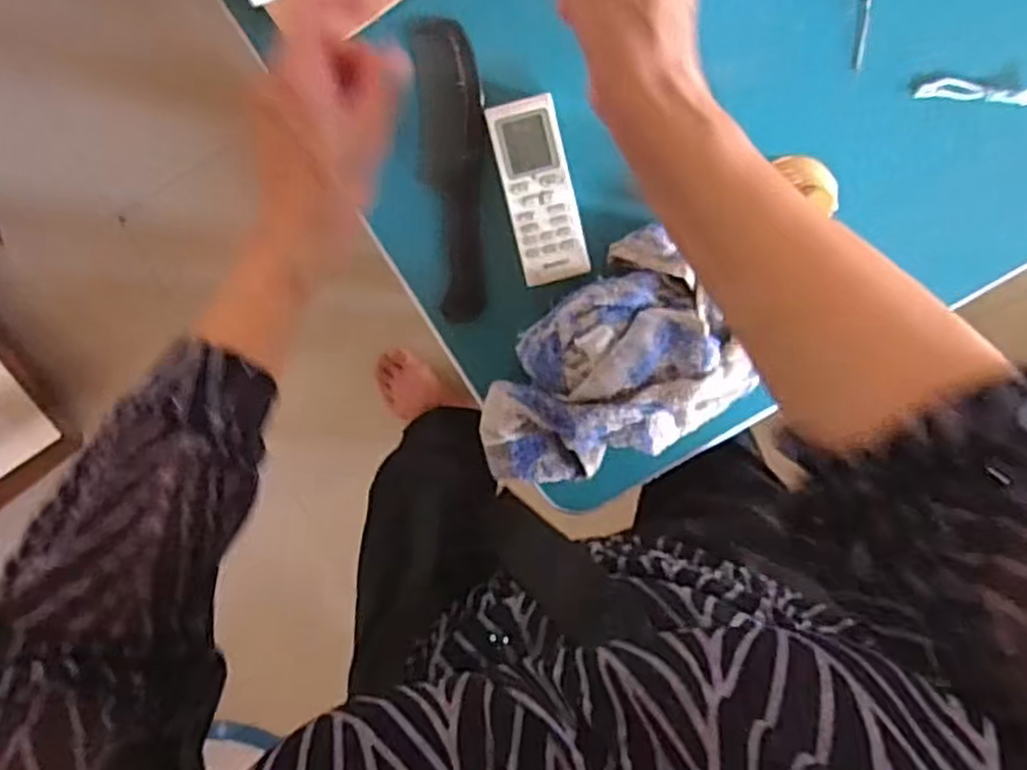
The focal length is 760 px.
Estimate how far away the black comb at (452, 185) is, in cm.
52.9
